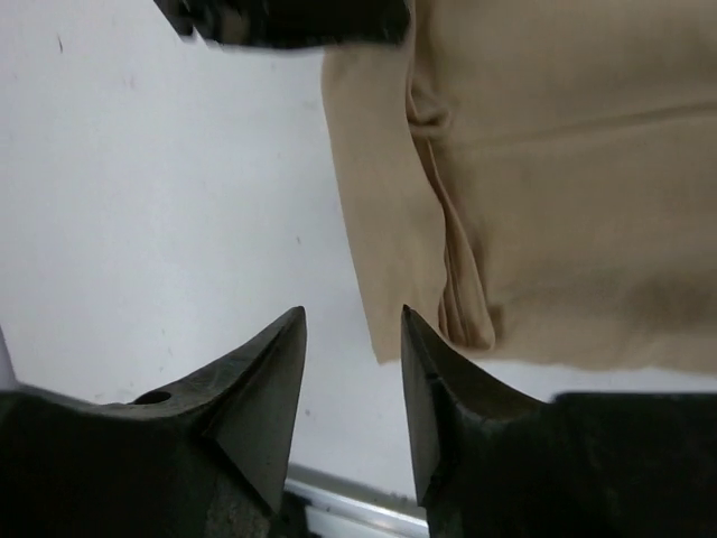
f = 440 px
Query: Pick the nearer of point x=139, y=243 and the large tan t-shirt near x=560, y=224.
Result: large tan t-shirt near x=560, y=224
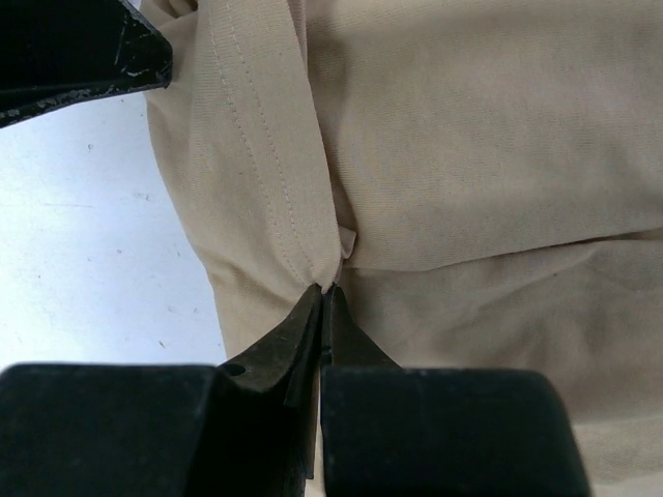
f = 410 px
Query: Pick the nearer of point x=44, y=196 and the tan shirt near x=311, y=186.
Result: tan shirt near x=311, y=186
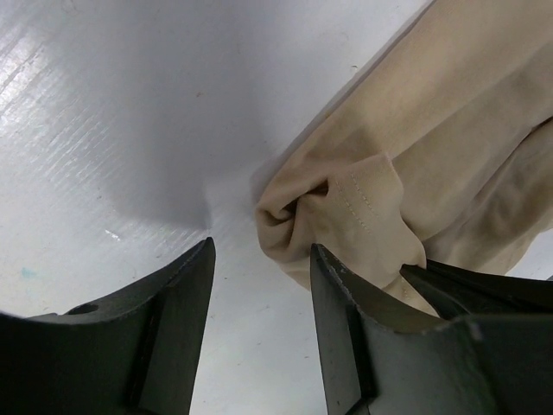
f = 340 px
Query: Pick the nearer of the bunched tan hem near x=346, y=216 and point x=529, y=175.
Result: bunched tan hem near x=346, y=216
